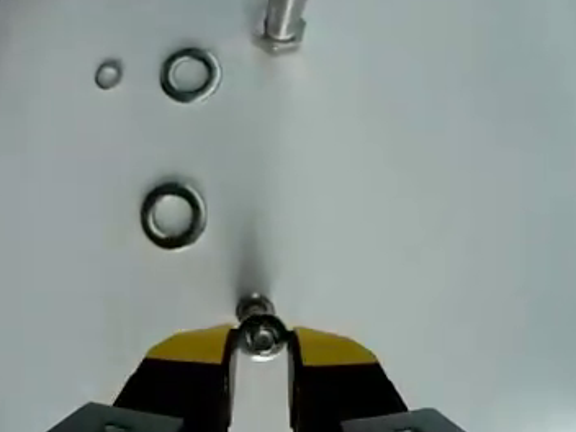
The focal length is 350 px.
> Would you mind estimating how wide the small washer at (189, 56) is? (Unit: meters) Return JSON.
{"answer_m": 0.035}
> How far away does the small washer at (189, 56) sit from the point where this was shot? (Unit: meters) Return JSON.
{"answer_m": 0.195}
